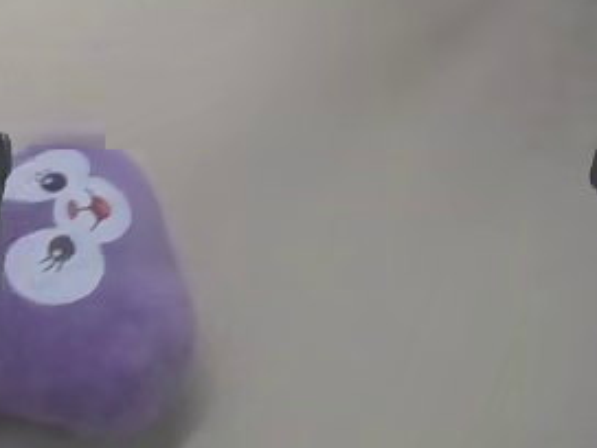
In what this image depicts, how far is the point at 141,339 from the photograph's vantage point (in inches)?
8.83

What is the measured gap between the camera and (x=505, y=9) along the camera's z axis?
0.39m

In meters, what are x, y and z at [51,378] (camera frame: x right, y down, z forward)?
(-0.062, 0.039, 0.219)

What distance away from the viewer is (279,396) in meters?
0.25

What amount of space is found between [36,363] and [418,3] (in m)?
0.25

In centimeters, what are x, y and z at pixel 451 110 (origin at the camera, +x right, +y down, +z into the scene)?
(6.0, -4.5, 34.1)

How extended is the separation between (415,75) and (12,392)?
20.7 centimetres

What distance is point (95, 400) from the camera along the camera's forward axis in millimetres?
217

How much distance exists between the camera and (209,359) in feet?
0.82

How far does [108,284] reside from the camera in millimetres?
233

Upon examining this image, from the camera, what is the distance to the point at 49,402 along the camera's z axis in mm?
219

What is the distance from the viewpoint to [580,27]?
380 millimetres

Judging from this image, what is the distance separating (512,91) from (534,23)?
0.164 feet

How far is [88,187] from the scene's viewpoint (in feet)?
0.84

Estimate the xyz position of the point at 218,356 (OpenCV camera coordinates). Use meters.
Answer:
(-0.023, 0.037, 0.252)
